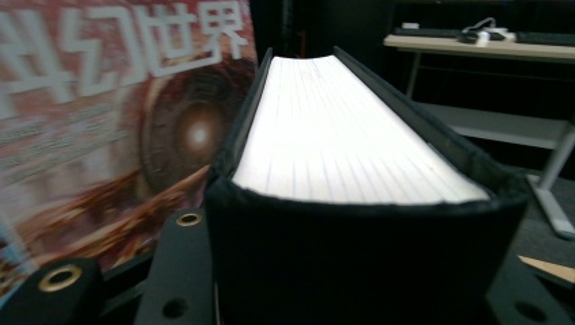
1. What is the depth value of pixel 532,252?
125 cm
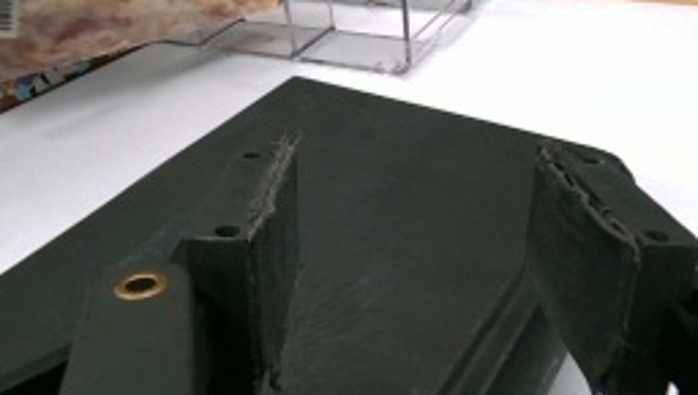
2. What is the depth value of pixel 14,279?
19 cm
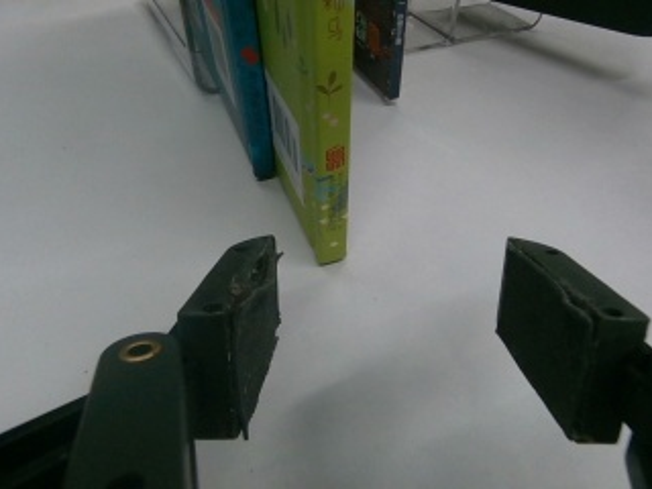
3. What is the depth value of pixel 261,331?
9 cm
